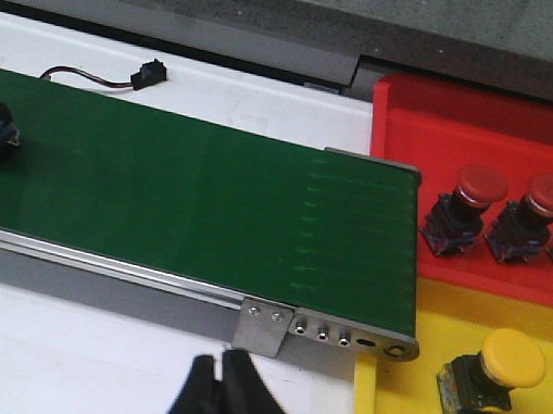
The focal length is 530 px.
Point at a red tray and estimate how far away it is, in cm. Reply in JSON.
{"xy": [438, 125], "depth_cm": 56.0}
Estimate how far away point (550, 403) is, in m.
0.392
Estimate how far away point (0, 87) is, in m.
0.430
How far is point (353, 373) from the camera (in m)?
0.395
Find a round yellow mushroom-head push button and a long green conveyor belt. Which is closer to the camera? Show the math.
Round yellow mushroom-head push button: pixel (513, 359), depth ≈ 32.6 cm
Long green conveyor belt: pixel (213, 212), depth ≈ 38.0 cm
Comparison: 32.6 < 38.0
Answer: round yellow mushroom-head push button
